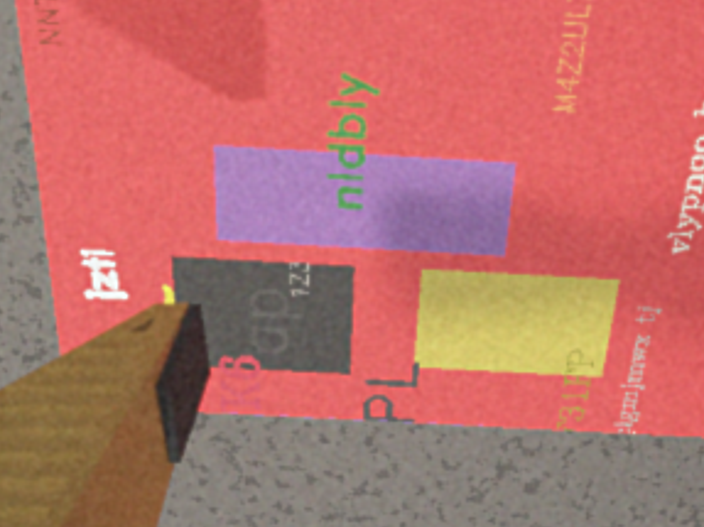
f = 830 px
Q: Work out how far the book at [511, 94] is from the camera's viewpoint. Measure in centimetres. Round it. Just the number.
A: 14
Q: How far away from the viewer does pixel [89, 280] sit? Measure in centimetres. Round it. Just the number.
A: 17
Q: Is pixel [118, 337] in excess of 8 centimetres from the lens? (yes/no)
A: Yes.
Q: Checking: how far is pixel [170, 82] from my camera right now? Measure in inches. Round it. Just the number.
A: 6
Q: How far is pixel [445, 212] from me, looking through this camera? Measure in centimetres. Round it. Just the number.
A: 15
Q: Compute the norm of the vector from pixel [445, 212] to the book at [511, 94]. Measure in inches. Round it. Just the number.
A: 1
